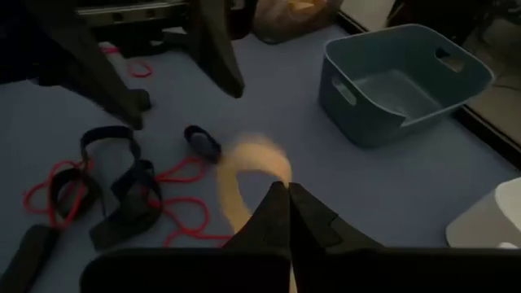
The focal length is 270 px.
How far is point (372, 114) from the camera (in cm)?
29.1
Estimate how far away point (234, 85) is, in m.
0.149
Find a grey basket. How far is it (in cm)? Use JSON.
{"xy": [402, 76], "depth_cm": 43.9}
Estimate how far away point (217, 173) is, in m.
0.294
